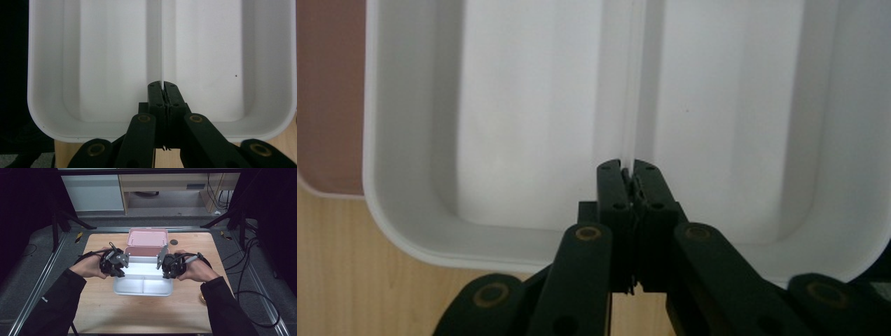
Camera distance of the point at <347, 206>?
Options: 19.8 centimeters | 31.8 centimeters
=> 31.8 centimeters
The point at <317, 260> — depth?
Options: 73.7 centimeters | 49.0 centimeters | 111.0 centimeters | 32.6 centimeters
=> 32.6 centimeters
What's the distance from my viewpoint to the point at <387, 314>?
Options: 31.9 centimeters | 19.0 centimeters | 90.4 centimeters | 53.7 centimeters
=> 31.9 centimeters
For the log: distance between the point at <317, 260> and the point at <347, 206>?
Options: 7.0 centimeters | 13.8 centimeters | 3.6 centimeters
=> 7.0 centimeters
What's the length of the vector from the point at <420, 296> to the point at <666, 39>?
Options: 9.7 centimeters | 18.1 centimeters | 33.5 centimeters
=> 33.5 centimeters
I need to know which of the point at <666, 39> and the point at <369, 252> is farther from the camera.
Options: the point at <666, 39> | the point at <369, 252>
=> the point at <369, 252>
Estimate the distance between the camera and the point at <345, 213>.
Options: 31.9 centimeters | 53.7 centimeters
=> 31.9 centimeters
